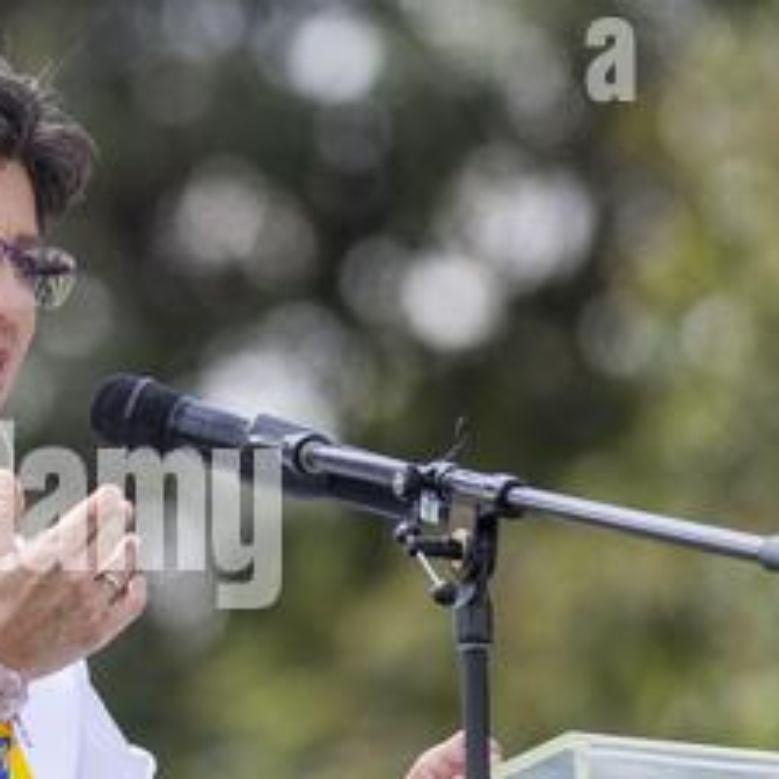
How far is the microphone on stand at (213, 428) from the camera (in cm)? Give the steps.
Endpoints: (90, 402), (396, 482)
Real span ≈ 34.6 cm
Span in the image = √((396 − 90)² + (482 − 402)²) = 316 px
Focal length ≈ 7680 px
Depth = focal length × real span / span in the image = 7680 × 34.6 / 316 = 840.9 cm
